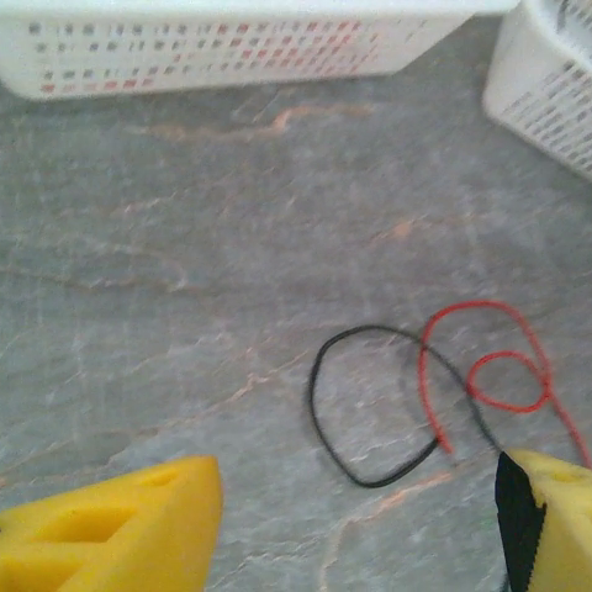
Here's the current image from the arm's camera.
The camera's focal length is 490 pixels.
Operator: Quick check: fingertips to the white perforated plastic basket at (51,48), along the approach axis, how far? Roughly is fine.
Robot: Approximately 17 cm.
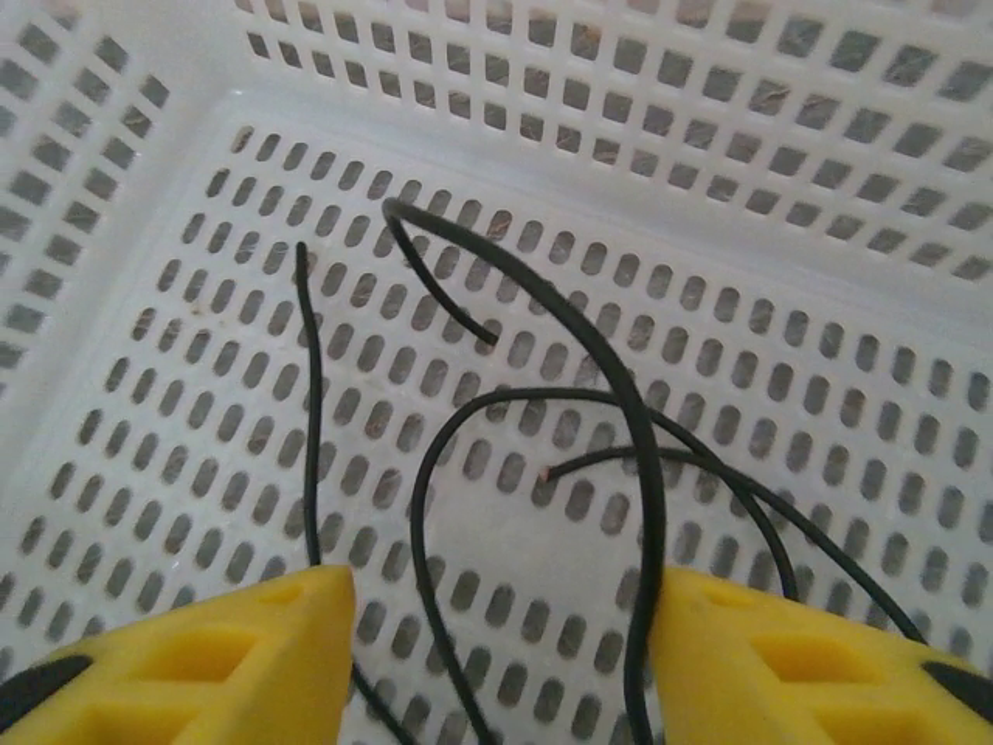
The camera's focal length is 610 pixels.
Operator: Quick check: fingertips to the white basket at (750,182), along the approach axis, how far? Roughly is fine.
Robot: Approximately 9 cm.
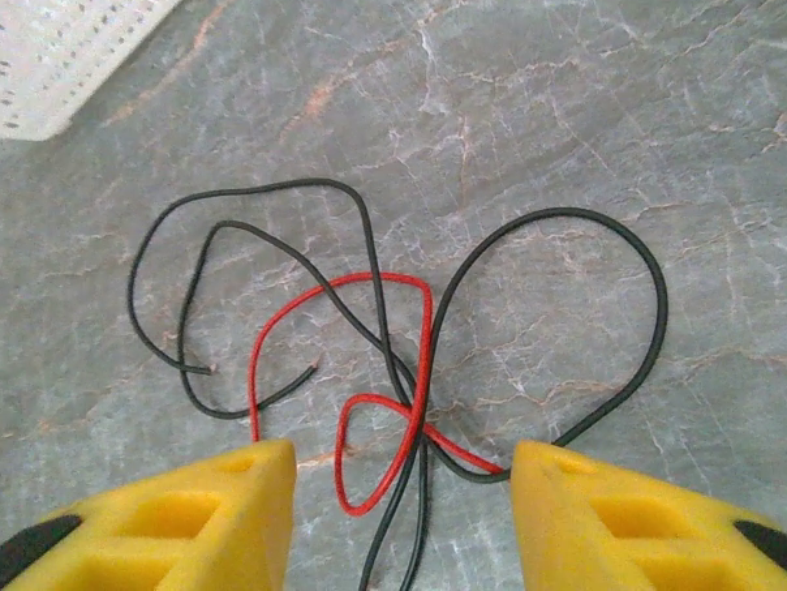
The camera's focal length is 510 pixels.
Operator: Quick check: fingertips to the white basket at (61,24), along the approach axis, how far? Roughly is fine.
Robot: Approximately 24 cm.
